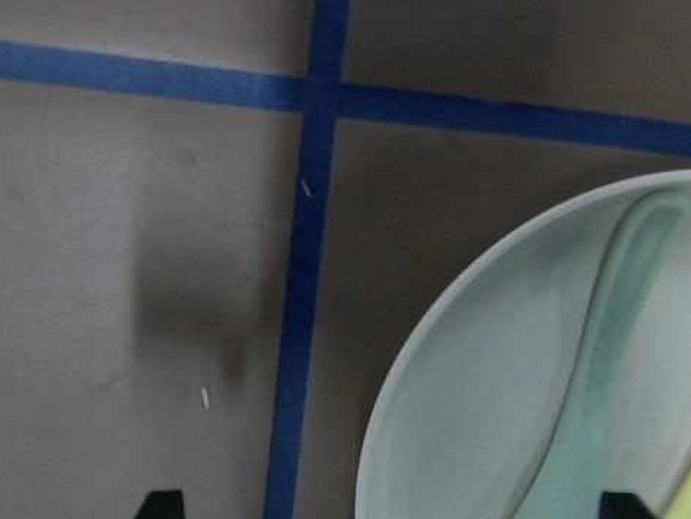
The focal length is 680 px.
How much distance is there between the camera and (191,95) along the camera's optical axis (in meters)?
0.195

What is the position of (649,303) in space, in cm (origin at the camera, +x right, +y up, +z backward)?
(9.6, -1.4, -21.8)

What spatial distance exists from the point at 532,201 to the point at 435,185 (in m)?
0.032

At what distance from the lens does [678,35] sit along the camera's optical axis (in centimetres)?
21.0

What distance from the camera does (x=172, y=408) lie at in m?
0.214

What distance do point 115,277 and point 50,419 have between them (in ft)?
0.166

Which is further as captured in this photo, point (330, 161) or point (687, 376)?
point (687, 376)

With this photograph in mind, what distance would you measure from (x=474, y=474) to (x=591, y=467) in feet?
0.129

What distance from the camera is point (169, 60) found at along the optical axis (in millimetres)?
193

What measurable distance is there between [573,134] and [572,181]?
0.014m

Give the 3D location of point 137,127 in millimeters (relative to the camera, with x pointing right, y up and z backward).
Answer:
(-59, 38, -195)

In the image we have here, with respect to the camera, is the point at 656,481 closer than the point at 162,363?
No

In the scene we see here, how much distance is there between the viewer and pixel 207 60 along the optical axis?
0.194 m

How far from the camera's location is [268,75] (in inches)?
7.73

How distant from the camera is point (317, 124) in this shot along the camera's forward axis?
20.2 centimetres

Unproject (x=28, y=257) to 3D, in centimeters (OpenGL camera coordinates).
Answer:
(-9.3, 0.1, -19.9)

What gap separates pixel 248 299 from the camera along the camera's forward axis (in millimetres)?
210

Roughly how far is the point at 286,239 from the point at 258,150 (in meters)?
0.028

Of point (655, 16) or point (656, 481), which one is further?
point (656, 481)

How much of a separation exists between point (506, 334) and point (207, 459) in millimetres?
104

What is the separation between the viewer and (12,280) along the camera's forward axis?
0.199 metres
